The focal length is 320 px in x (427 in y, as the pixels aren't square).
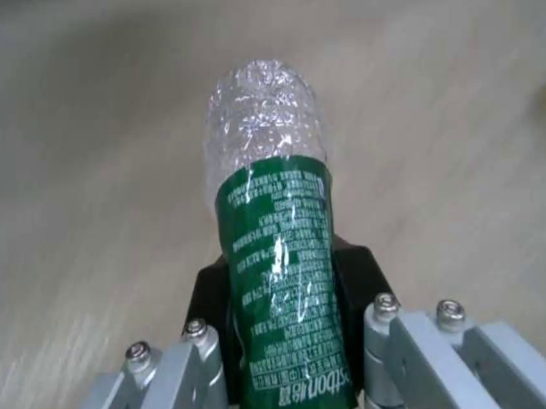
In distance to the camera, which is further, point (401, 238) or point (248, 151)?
point (401, 238)

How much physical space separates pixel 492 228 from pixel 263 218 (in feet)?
1.229

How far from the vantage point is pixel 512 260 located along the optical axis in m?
0.352

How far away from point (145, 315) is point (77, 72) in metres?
0.290

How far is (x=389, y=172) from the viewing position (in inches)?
15.47

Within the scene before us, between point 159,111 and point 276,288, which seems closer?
point 276,288

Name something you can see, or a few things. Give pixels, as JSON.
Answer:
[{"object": "clear bottle", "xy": [275, 259]}]

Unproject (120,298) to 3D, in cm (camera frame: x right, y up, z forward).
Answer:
(-14.3, -6.6, 28.7)

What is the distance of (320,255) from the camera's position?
99mm

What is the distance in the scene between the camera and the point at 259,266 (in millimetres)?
95

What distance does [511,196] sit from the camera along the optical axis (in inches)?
15.56

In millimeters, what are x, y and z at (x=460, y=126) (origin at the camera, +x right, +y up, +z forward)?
(261, 82, 444)

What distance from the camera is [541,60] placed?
0.540 meters

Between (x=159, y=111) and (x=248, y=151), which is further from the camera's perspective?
(x=159, y=111)

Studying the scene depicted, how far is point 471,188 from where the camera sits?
39.5cm

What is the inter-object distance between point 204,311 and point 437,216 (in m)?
0.345

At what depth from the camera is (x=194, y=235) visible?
0.324 m
